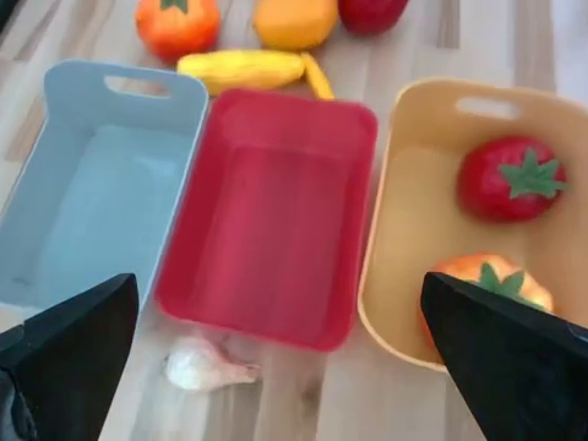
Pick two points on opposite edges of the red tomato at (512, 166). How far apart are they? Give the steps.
Actual size ~ 6.1 cm
Edges: (512, 136), (512, 221)
Size in pixels = 221 - 136 = 85 px
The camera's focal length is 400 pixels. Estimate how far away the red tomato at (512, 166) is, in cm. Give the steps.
Depth = focal length * actual size / size in pixels = 400 * 6.1 / 85 = 28.7 cm
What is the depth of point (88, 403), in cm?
8.1
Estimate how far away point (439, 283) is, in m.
0.10
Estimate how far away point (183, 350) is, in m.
0.27
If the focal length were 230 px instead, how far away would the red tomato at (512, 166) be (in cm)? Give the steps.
Depth = focal length * actual size / size in pixels = 230 * 6.1 / 85 = 16.5 cm
